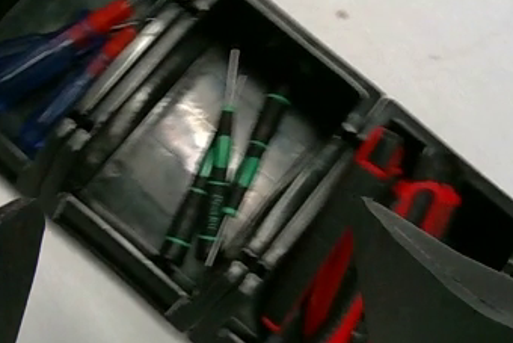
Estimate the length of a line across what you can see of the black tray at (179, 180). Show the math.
True span ≈ 18.1 cm
Opposite edges: (108, 265), (305, 32)
Span in the image = √((305 − 108)² + (265 − 32)²) = 305 px
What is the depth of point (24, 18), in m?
0.410
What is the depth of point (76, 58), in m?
0.369
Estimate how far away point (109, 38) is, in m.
0.360
